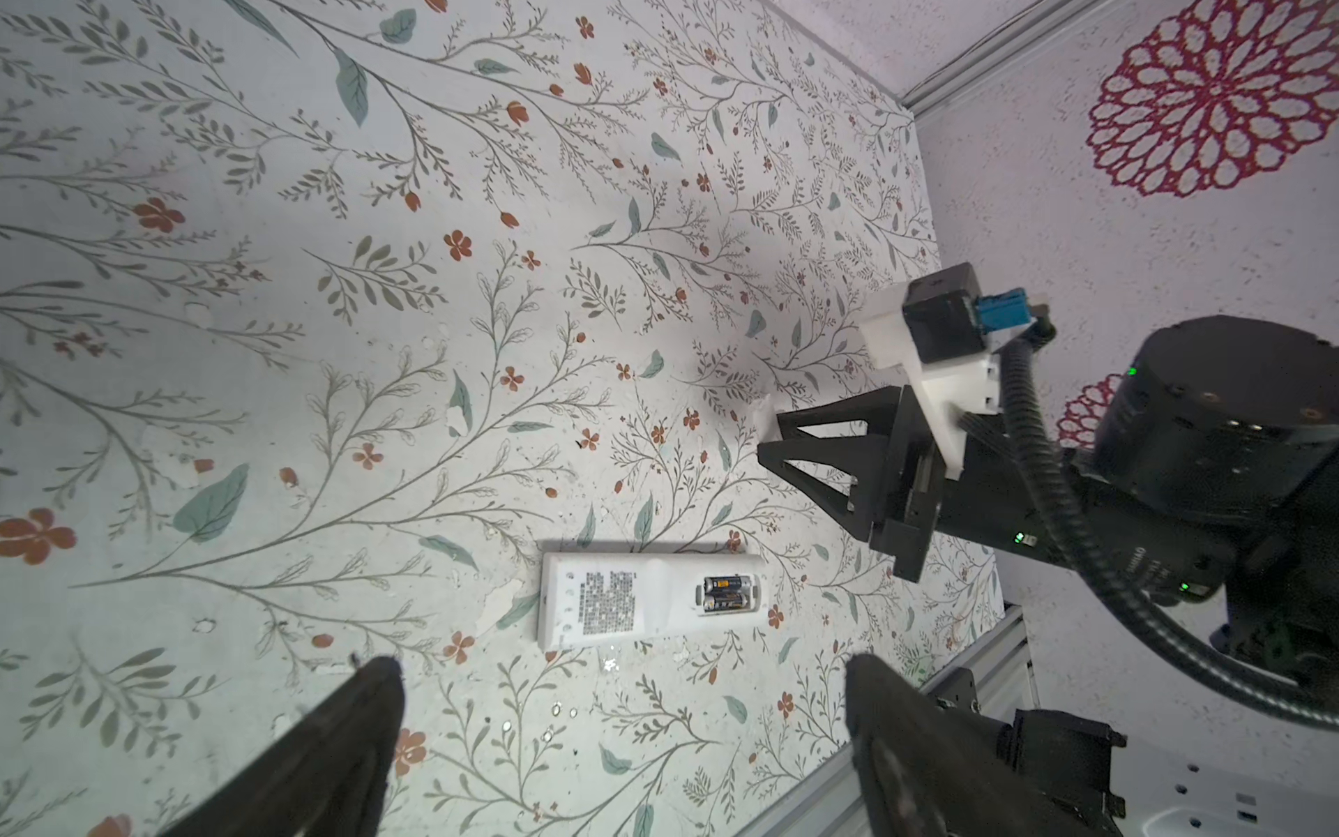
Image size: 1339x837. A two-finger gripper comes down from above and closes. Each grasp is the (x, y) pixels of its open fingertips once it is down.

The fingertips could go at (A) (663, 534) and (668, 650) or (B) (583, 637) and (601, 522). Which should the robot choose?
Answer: A

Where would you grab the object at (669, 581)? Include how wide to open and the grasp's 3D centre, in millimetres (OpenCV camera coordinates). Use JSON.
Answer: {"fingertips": [[660, 650], [662, 536]], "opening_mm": 69, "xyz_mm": [22, 113, 317]}

